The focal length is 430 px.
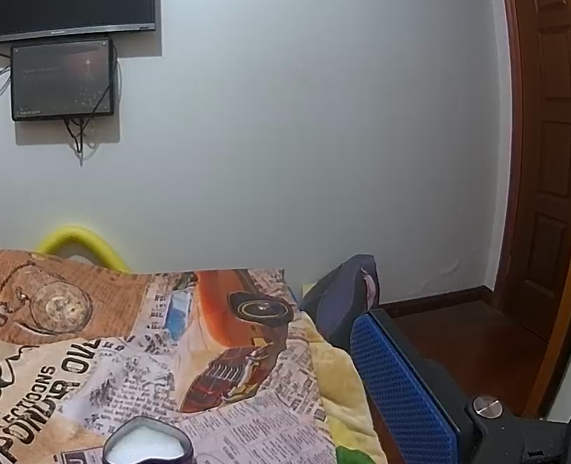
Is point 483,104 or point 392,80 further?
point 483,104

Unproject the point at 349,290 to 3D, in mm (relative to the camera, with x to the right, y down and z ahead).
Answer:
(255, 226, 1674)

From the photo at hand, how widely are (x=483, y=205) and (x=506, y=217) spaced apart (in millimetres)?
147

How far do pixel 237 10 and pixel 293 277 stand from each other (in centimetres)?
112.4

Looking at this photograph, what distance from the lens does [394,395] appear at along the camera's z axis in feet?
0.341

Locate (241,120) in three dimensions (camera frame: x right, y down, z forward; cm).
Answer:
(-16.3, -43.0, 163.1)

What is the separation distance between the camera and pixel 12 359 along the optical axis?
1.732ft

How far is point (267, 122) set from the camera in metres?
1.664

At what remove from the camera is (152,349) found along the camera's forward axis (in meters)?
0.727

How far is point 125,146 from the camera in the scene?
152.1cm

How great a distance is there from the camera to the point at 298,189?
1774 millimetres

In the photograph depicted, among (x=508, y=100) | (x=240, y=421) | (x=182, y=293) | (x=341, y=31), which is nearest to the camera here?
(x=240, y=421)

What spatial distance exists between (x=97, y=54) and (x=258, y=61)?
62.2cm

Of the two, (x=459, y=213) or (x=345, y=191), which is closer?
(x=345, y=191)

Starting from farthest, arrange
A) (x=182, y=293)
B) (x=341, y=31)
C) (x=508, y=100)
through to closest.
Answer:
(x=508, y=100) > (x=341, y=31) > (x=182, y=293)

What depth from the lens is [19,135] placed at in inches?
54.41

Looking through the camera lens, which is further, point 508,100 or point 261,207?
point 508,100

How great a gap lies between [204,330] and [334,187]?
1111mm

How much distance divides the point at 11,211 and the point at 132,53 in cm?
79.2

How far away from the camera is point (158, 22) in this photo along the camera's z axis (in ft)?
4.709

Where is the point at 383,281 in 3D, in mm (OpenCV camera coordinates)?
(476, 239, 2031)

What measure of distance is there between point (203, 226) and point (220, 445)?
1.277 m

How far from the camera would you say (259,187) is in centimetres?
172.1
